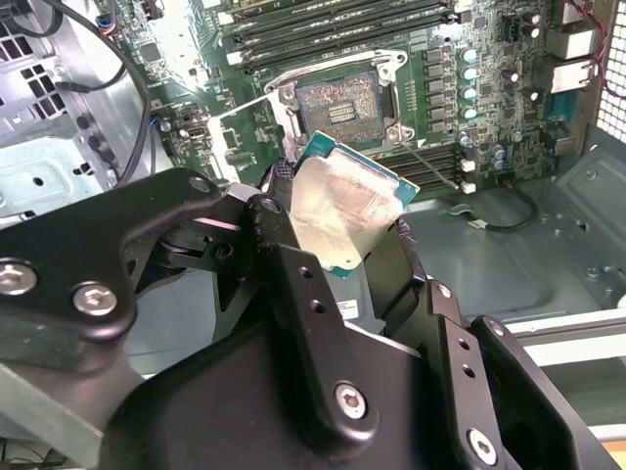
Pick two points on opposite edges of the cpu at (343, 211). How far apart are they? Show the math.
True size ≈ 3.8 cm
Endpoints: (292, 182), (382, 233)
Size in the image = sqrt((382 - 292)^2 + (233 - 182)^2) = 103 px
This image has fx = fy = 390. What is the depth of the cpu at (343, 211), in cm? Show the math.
Depth = focal length * true size / size in the image = 390 * 3.8 / 103 = 14.4 cm
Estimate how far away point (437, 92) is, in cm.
27.9
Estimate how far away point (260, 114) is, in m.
0.29
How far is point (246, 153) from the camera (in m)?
0.31
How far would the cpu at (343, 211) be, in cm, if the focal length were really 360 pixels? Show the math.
Depth = focal length * true size / size in the image = 360 * 3.8 / 103 = 13.3 cm
